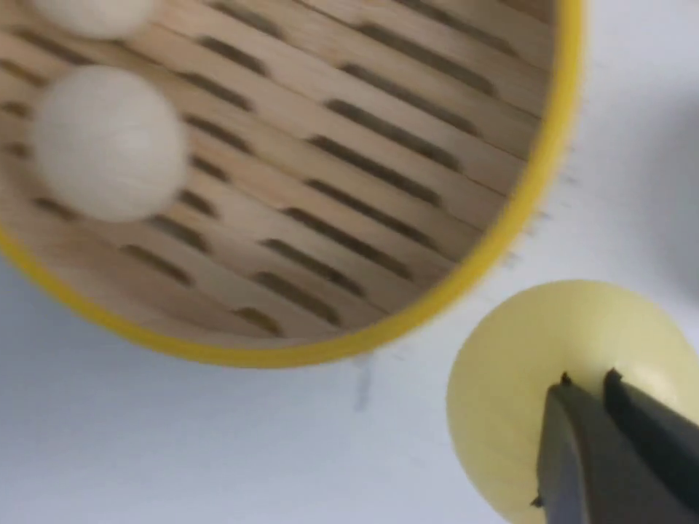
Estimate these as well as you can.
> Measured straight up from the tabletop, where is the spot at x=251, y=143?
2.9 centimeters
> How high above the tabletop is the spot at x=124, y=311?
5.9 centimeters
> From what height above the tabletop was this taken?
26.9 centimeters
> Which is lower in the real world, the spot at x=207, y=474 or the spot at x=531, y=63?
the spot at x=207, y=474
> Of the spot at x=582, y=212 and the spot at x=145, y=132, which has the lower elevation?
the spot at x=582, y=212
